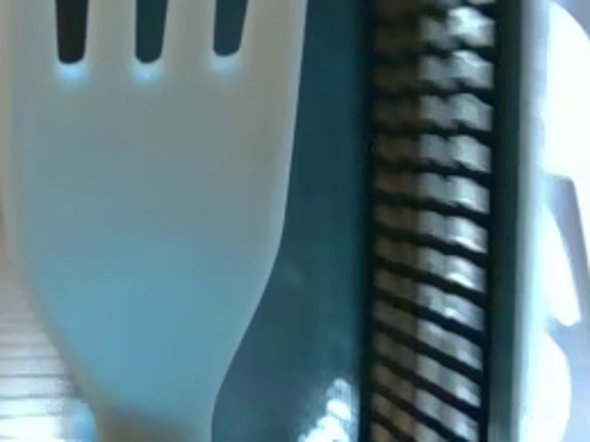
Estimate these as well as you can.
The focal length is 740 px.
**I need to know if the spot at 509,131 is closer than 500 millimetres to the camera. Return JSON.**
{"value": true}

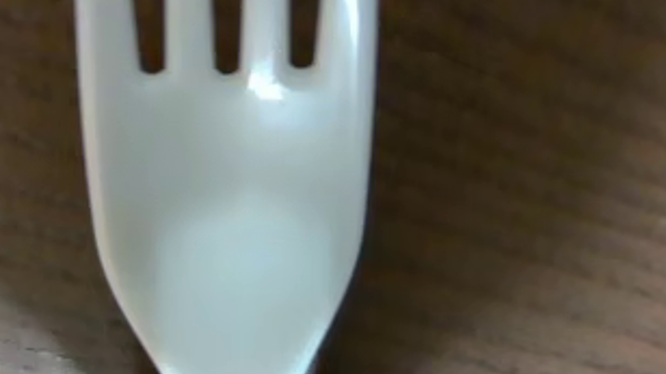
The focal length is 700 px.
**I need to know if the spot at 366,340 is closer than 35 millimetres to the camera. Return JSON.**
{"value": false}

